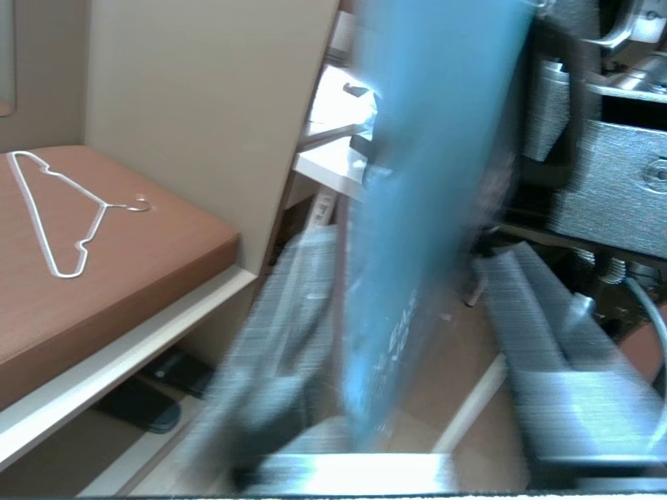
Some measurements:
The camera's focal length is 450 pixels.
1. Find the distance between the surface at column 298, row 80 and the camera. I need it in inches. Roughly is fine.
The depth is 32 inches.
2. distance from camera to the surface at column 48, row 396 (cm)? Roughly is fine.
The depth is 63 centimeters.
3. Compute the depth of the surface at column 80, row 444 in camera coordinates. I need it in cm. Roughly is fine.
Around 96 centimeters.
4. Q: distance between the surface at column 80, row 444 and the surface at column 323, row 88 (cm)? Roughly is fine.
Best guess: 101 centimeters.
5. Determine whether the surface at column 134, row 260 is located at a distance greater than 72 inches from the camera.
no
